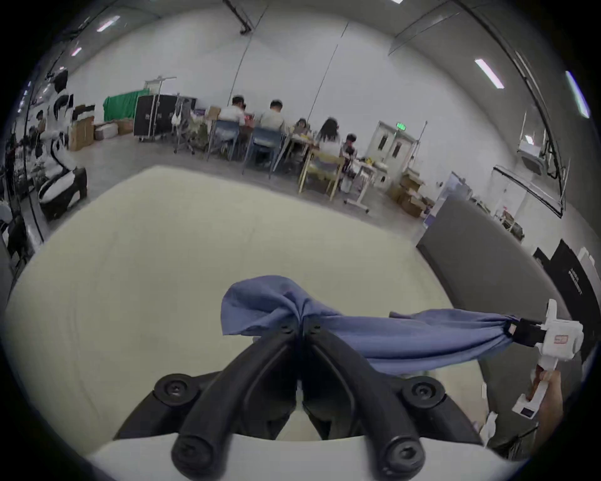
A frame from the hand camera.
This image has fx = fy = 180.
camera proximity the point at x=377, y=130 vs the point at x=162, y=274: The point at x=162, y=274
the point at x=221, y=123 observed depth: 2.38 meters
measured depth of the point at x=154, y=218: 0.55 meters
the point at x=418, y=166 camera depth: 5.06 meters
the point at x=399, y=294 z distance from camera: 0.67 meters
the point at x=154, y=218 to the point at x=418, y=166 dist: 7.05 meters
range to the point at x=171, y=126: 3.41 meters
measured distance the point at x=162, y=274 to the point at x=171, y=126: 5.52 meters
